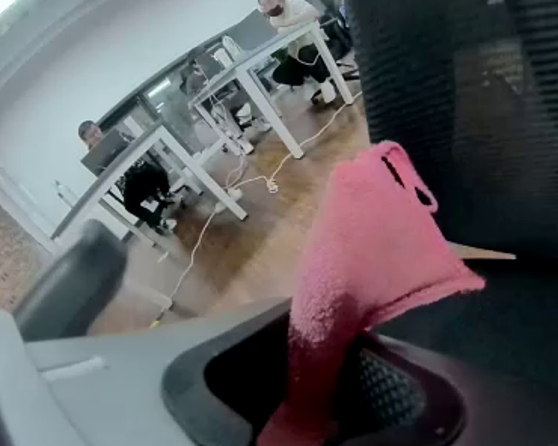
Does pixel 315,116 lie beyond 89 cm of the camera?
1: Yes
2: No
1
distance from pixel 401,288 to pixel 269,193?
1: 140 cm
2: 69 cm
1
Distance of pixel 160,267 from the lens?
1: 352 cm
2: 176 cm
2
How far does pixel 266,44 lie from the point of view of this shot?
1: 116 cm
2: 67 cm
1
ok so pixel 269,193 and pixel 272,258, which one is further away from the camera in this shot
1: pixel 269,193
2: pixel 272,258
1
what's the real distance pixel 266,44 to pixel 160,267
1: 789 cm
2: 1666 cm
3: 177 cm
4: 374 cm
3
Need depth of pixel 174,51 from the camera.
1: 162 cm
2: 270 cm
2
